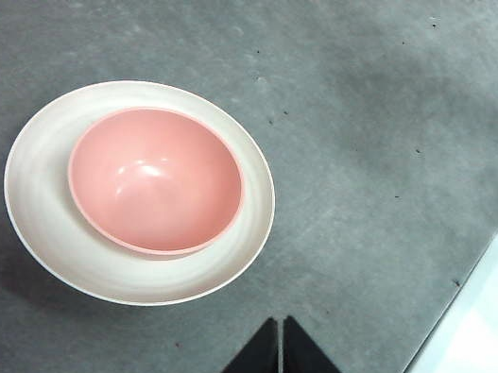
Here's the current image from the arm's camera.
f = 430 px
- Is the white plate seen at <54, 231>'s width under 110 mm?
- No
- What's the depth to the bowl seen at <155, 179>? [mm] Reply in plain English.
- 367 mm from the camera.
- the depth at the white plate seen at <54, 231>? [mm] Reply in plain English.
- That's 288 mm.
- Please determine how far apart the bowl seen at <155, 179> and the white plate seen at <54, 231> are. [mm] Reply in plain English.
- Estimated: 101 mm.
